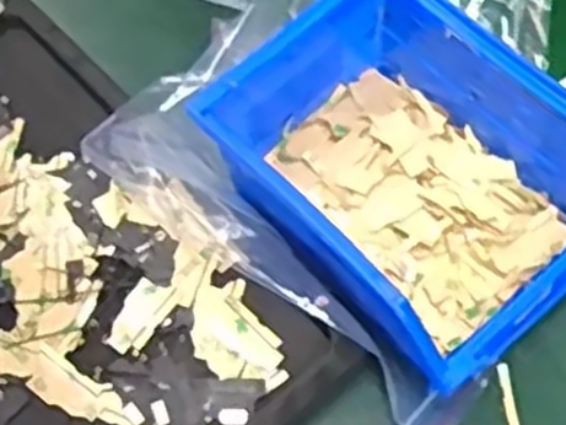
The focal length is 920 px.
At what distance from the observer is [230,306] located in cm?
38.0

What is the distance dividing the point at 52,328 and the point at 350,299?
0.124 metres

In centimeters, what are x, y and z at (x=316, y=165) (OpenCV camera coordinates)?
(1.4, -2.0, 40.0)

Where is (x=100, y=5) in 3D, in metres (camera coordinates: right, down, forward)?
(-0.105, -0.118, 0.528)

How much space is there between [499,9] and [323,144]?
0.380ft

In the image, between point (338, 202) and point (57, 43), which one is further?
point (57, 43)

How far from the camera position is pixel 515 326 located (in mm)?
356

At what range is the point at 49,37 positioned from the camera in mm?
454

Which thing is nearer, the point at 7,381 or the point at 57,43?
the point at 7,381

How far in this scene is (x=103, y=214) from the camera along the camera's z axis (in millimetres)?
399

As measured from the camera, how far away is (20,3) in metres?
0.471

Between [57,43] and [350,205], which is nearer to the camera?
[350,205]

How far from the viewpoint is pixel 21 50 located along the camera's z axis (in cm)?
46.0

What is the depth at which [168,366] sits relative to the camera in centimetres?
37.0

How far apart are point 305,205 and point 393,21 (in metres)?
0.113

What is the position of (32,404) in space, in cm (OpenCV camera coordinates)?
(-10.2, 7.8, 36.7)

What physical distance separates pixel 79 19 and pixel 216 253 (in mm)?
206

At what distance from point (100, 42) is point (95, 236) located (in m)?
0.163

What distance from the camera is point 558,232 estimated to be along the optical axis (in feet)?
1.279

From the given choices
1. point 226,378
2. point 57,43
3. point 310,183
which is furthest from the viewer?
point 57,43

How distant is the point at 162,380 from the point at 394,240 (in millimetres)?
111

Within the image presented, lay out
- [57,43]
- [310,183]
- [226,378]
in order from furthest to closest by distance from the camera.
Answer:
1. [57,43]
2. [310,183]
3. [226,378]

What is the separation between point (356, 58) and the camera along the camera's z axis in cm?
42.2
